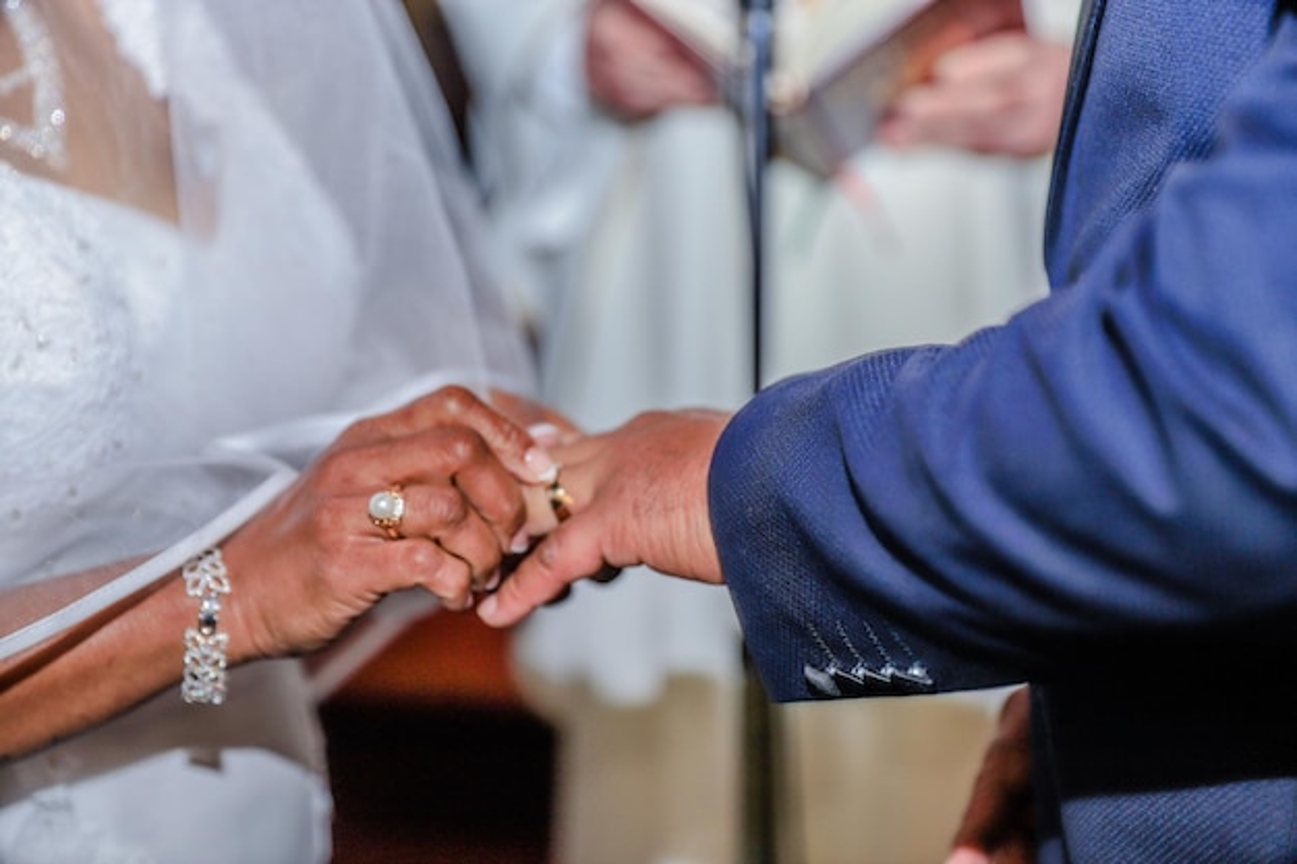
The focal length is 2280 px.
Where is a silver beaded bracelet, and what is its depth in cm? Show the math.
Pixel: (206, 632)
Opposite edges: (204, 703), (208, 550)
Span in the image = sqrt((208 - 204)**2 + (703 - 550)**2) = 153 px
Real span ~ 6.0 cm
Depth = focal length * real span / span in the image = 2280 * 6.0 / 153 = 89.4 cm
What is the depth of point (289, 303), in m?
0.995
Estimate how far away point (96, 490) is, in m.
0.904
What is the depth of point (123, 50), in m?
0.934
